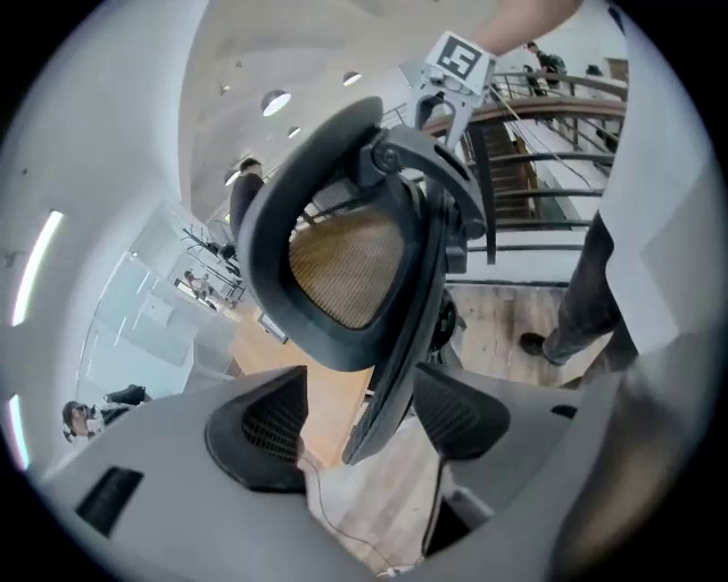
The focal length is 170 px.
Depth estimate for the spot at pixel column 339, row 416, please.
In this image, the depth of the spot at pixel column 339, row 416 is roughly 367 mm.
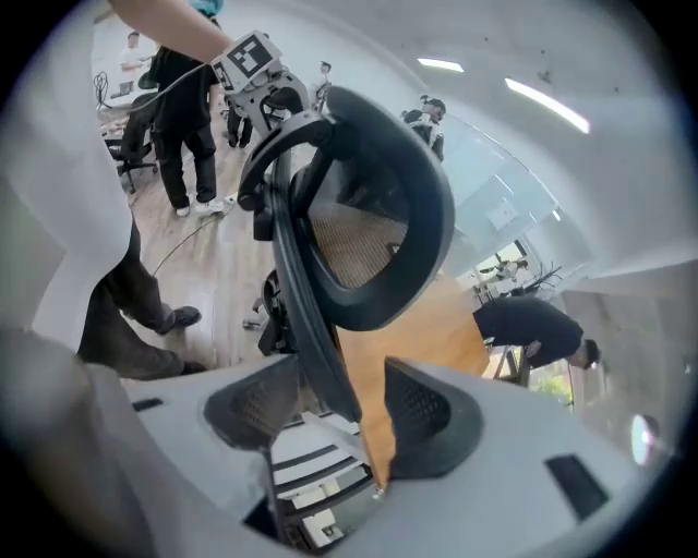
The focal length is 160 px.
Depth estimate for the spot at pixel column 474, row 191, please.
In this image, the depth of the spot at pixel column 474, row 191 is roughly 2285 mm.
